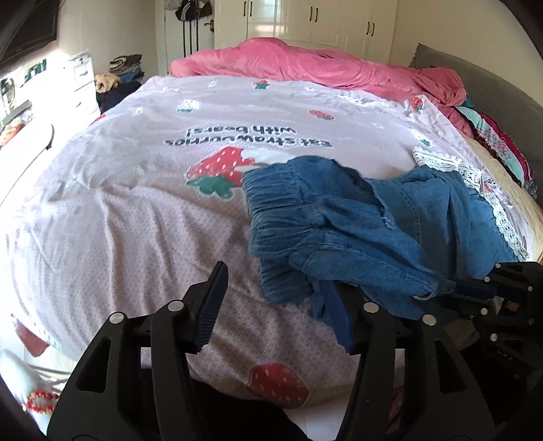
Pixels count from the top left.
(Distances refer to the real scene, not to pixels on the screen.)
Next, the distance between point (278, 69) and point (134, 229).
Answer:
79 centimeters.
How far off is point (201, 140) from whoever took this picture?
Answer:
30 centimeters.
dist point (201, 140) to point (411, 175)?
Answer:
32 centimeters.
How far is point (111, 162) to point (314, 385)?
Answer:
38 centimeters.
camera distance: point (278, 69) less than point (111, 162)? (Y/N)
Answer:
N.
